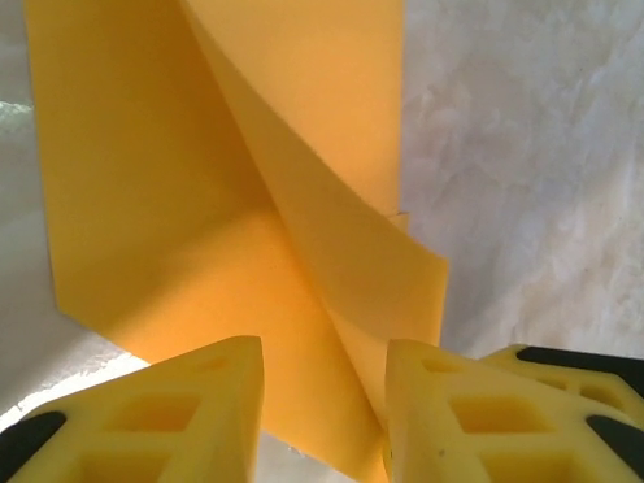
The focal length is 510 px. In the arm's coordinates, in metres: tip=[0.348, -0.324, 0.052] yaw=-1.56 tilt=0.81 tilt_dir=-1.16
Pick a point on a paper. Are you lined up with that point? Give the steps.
Paper: pixel (213, 3)
Where the gripper would land if lowered vertically: (225, 306)
Gap right in the picture ~ 0.000 m
Gap up in the picture ~ 0.067 m
Picture right, in the arm's axes = (cos(yaw), sin(yaw)) = (cos(-1.56), sin(-1.56)) = (0.011, -1.000)
Picture up, in the arm's axes = (-sin(yaw), cos(yaw)) = (1.000, 0.011)
Move = gap right * picture right + gap up * picture up = 0.000 * (0.011, -1.000) + 0.067 * (1.000, 0.011) = (0.067, 0.001) m
Goal = tip + move = (0.348, -0.324) + (0.067, 0.001) = (0.415, -0.323) m
Length of the move = sqrt(0.067**2 + 0.001**2) = 0.067 m
Lined up (within 0.02 m)? 0.067 >= 0.02, so no
